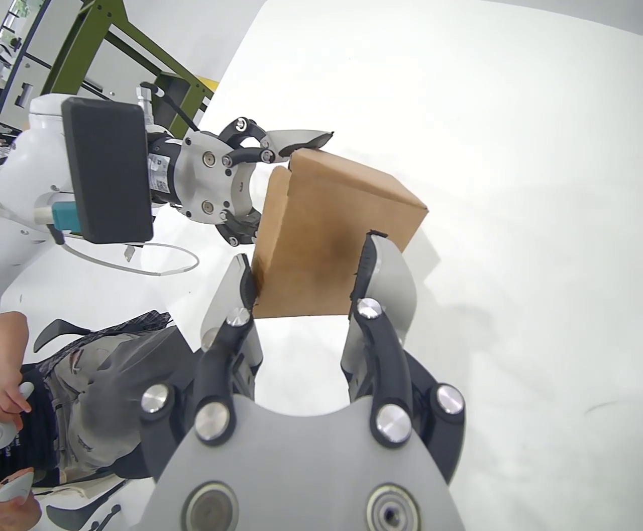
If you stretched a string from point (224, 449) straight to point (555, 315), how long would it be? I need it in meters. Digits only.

0.255

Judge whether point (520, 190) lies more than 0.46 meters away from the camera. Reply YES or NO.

NO

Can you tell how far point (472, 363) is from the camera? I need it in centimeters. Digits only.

20.7

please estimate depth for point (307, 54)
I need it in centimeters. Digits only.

34.3

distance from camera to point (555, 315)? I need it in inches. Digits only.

7.1

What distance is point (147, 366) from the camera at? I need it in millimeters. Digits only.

527

